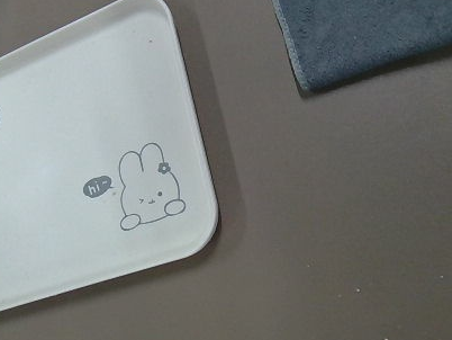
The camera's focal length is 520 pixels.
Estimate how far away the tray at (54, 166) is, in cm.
47.7
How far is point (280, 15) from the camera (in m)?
0.383
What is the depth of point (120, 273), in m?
0.414
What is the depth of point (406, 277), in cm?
34.4
